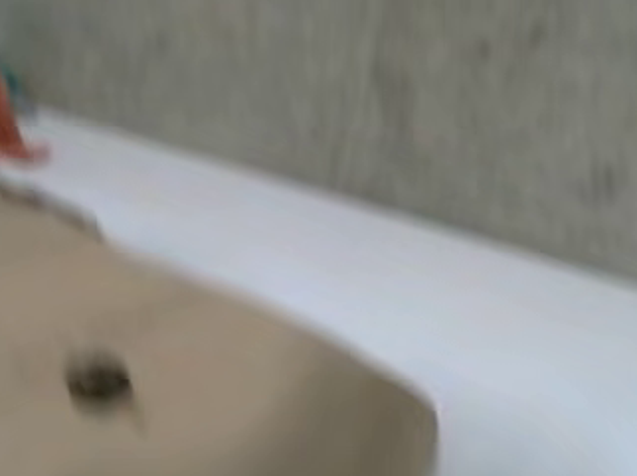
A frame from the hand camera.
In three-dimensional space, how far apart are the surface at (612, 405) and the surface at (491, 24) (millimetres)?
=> 322 millimetres.
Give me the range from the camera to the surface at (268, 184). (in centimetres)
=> 70 centimetres.
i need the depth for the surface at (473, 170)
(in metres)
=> 0.64 metres.
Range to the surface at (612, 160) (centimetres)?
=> 59 centimetres.
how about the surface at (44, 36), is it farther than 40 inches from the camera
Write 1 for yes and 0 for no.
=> 0
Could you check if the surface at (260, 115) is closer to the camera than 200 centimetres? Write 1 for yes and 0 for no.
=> 1
